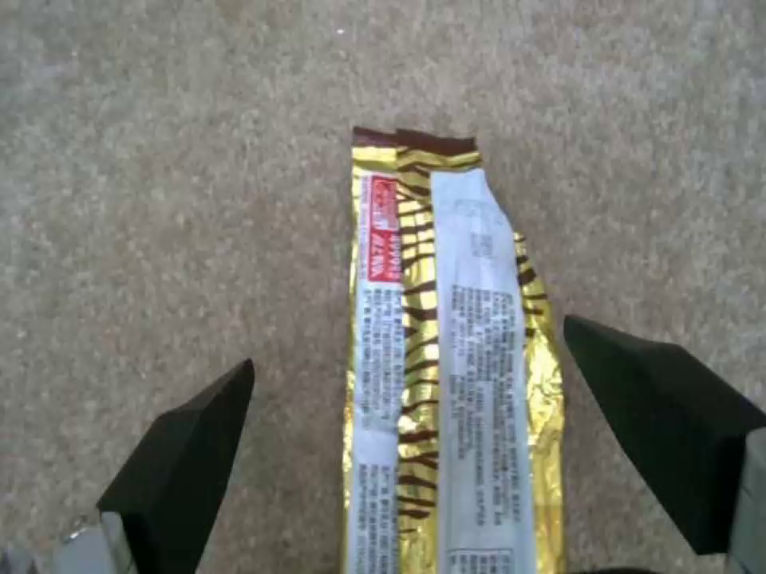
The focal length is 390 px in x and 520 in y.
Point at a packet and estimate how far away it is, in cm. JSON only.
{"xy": [477, 513], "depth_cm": 10.8}
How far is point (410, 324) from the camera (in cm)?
12.3
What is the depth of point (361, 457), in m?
0.112
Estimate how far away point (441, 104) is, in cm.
15.2
